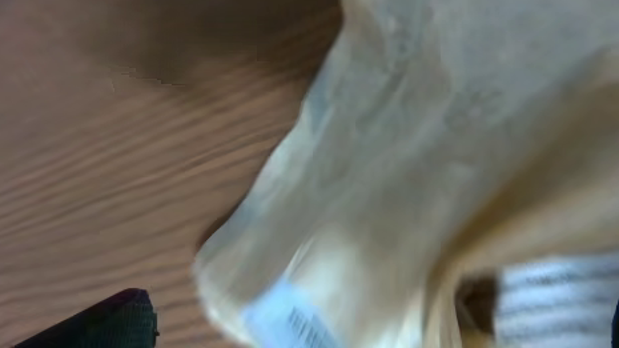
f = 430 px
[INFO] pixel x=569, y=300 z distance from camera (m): 0.137
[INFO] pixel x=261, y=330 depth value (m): 0.128
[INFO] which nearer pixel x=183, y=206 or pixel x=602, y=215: pixel x=602, y=215
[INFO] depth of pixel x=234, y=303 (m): 0.184
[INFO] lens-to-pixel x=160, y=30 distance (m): 0.157
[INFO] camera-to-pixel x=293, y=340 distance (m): 0.119
